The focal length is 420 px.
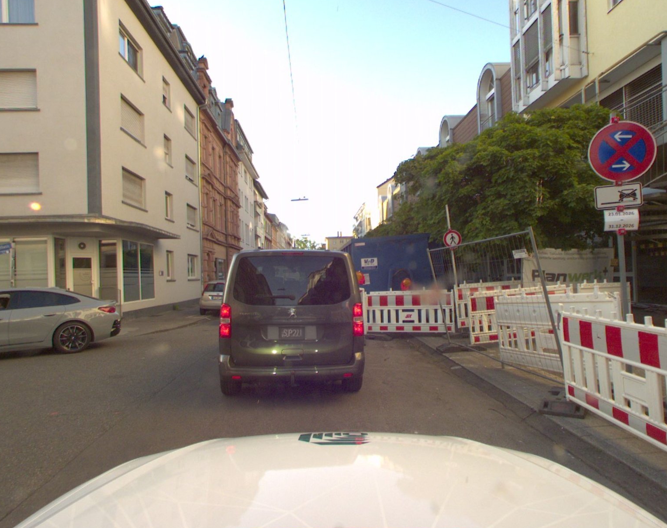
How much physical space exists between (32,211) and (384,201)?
48694 millimetres

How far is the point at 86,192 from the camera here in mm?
13710

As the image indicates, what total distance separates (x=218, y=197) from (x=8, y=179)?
17.9 meters

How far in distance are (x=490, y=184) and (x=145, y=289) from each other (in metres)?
13.8

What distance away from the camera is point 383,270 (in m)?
11.8

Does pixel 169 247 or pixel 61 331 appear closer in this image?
pixel 61 331

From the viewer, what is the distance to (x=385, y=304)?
10437mm

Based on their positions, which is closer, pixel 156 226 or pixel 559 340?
pixel 559 340

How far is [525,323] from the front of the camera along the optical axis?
5.97m

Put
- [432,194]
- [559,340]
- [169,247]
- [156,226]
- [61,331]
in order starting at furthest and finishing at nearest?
[169,247] > [156,226] > [432,194] > [61,331] > [559,340]

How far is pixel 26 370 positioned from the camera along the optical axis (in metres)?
7.32

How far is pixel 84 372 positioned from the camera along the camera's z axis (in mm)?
7049

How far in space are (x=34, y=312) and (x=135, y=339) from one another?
2.96 meters

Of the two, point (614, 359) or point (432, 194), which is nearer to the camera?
point (614, 359)

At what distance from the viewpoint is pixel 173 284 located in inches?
820

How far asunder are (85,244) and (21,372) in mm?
8826

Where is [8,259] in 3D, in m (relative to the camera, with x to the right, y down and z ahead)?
(-10.47, -0.14, 13.48)

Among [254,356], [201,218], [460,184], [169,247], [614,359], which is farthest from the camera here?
[201,218]

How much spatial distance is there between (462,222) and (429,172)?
1543 mm

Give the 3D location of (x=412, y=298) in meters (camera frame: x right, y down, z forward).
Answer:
(1.88, 0.81, 10.16)

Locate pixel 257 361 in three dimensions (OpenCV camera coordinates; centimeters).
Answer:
(-92, 115, 504)

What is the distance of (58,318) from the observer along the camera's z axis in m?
8.83

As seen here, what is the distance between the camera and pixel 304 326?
5143 mm
